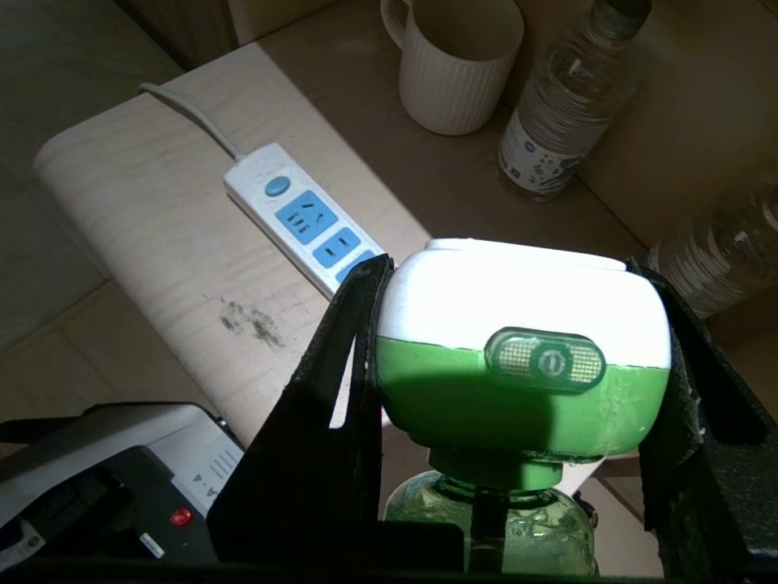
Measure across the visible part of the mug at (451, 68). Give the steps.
Actual size ≈ 9.3 cm
Edges: (399, 68), (511, 68)
Size in the image = 511 - 399 = 112 px
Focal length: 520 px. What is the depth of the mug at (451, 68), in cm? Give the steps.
Depth = focal length * actual size / size in the image = 520 * 9.3 / 112 = 43.2 cm
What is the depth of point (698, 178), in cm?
38.1
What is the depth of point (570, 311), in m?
0.08
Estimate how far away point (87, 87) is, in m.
1.20
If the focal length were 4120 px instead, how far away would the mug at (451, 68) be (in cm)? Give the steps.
Depth = focal length * actual size / size in the image = 4120 * 9.3 / 112 = 342.1 cm
